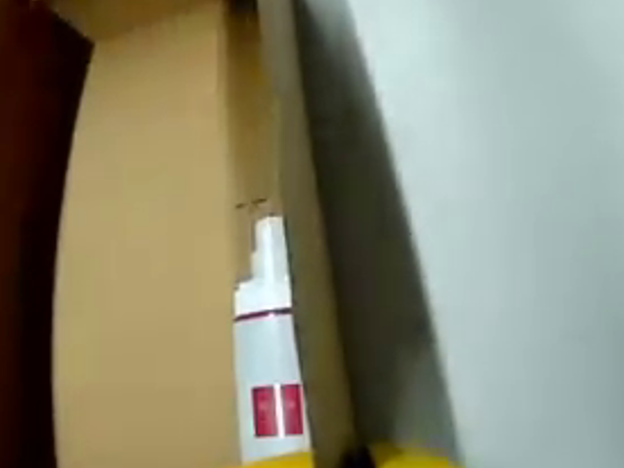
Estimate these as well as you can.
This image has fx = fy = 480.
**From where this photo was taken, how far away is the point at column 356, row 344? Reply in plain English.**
The point at column 356, row 344 sits 0.168 meters from the camera.

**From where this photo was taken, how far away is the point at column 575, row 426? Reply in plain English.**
The point at column 575, row 426 sits 0.138 meters from the camera.

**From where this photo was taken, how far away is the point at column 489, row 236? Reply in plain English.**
The point at column 489, row 236 sits 0.173 meters from the camera.

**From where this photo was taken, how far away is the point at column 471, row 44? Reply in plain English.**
The point at column 471, row 44 sits 0.211 meters from the camera.

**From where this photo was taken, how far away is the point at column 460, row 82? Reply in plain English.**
The point at column 460, row 82 sits 0.203 meters from the camera.

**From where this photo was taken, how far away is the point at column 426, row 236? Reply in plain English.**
The point at column 426, row 236 sits 0.178 meters from the camera.

